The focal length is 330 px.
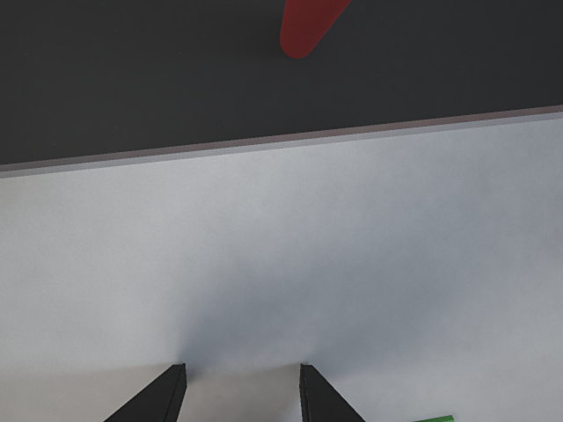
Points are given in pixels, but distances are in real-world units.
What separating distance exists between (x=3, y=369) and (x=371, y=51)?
3.055 feet

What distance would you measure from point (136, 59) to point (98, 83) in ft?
0.395

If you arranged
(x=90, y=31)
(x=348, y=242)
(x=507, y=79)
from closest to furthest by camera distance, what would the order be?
(x=348, y=242) → (x=90, y=31) → (x=507, y=79)

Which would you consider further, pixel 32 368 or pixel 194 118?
pixel 194 118

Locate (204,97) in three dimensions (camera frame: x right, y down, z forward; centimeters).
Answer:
(-20.4, -30.2, 87.3)

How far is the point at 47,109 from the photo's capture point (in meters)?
0.868

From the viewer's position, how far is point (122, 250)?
121mm

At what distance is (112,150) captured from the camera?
0.907 meters

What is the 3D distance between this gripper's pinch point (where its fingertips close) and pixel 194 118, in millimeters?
843

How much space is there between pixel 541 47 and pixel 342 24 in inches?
20.94

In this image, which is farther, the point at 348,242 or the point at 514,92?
the point at 514,92

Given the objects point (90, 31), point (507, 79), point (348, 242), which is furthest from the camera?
point (507, 79)

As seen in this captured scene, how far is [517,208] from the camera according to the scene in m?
0.122

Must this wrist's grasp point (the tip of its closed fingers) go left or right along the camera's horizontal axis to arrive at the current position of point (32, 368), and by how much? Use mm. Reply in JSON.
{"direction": "left", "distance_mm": 86}

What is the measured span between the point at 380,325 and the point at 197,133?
2.796ft

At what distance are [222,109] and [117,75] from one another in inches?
10.89

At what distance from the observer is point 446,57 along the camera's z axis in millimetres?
866

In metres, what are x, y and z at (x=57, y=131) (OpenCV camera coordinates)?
(-0.601, -0.214, 0.886)

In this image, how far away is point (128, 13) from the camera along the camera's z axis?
2.650ft

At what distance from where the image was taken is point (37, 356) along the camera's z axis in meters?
0.133

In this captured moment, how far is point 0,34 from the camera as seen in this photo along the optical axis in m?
0.811

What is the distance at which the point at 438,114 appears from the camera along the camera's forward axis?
0.910 m

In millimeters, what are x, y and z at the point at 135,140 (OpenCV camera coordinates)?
(-400, -193, 900)

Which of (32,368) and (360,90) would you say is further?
(360,90)

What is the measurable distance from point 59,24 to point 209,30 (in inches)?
14.40

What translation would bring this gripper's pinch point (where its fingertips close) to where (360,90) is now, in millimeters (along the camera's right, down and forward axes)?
(227, -391, 744)
